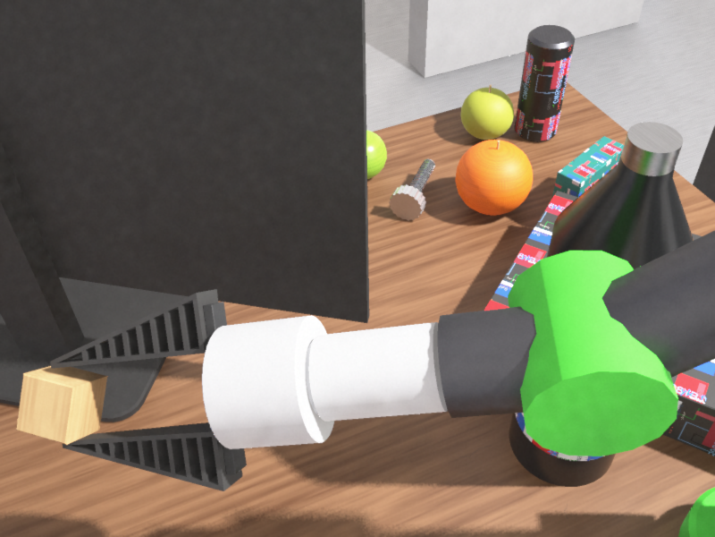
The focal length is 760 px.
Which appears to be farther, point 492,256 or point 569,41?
point 569,41

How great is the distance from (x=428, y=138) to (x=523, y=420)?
1.512ft

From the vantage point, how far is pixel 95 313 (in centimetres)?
74.5

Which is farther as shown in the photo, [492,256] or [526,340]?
[492,256]

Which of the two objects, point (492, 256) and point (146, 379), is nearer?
point (146, 379)

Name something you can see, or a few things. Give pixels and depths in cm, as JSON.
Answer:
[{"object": "bolt", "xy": [411, 196], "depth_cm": 82.1}, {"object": "can", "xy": [543, 82], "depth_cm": 88.4}, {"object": "block", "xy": [61, 404], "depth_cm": 43.6}]

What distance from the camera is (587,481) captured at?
0.611m

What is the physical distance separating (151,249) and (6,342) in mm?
217

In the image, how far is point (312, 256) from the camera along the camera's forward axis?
1.902ft

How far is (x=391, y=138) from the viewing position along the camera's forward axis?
960 mm

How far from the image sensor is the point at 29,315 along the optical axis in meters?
0.671

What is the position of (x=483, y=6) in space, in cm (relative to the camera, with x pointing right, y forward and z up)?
(37.9, 228.1, 78.9)

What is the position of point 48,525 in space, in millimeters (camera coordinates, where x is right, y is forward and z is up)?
(-245, 599, -204)

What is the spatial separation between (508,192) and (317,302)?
289 mm

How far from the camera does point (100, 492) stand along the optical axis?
24.36 inches

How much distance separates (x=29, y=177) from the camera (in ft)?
1.920

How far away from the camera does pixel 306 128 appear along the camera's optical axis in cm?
49.6

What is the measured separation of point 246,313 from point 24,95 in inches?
12.03
